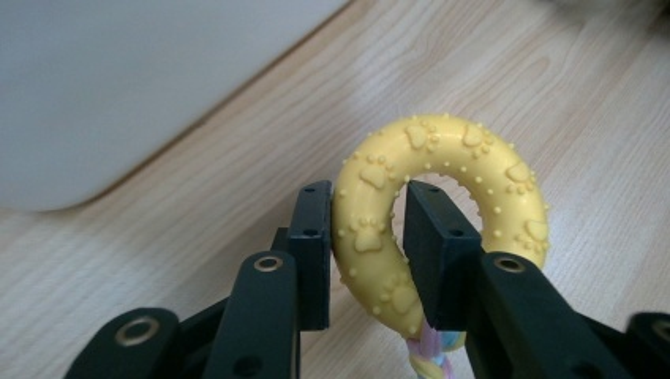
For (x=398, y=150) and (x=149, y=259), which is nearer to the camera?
(x=398, y=150)

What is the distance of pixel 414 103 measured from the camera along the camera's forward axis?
0.199m

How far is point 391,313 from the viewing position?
9.0 cm

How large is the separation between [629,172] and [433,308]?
0.620ft

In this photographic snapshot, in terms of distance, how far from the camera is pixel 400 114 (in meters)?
0.195

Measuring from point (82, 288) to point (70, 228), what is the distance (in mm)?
29

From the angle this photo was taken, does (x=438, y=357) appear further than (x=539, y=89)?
No

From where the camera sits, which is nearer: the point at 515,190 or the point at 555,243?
the point at 515,190

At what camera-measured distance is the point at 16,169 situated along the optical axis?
115 mm

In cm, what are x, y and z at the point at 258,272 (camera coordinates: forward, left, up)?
(6.9, 1.5, -1.7)

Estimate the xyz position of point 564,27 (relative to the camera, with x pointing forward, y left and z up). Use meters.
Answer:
(0.231, -0.156, 0.110)

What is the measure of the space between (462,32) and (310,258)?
20.6cm

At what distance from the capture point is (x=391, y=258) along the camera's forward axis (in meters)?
0.093

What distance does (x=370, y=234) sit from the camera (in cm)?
9.1

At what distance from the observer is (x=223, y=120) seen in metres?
0.184

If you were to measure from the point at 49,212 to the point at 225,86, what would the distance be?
0.332 feet

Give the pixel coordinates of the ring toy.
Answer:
[496, 180]

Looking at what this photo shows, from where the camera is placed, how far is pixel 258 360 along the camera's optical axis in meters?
0.050
